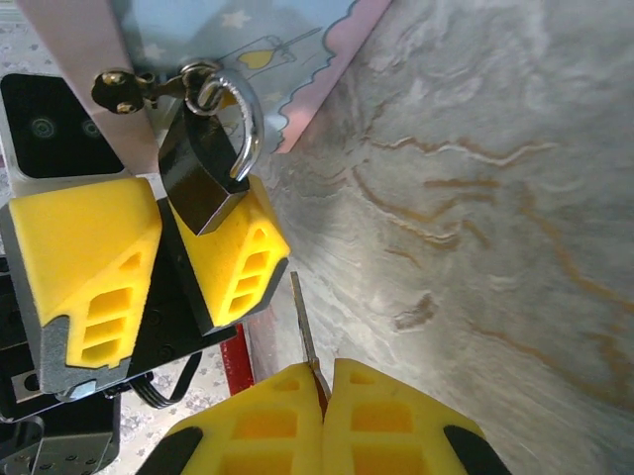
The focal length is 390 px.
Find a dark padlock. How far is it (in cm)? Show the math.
Position in the image: (203, 172)
Endpoints: (174, 119), (247, 179)
Apparent size = √((247 - 174)² + (179 - 119)²) = 94 px
Real size ≈ 2.6 cm
Distance from the camera = focal length · real size / apparent size = 390 · 2.6 / 94 = 10.8 cm
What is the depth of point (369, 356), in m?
0.137
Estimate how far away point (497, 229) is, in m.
0.070
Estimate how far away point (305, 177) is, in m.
0.176
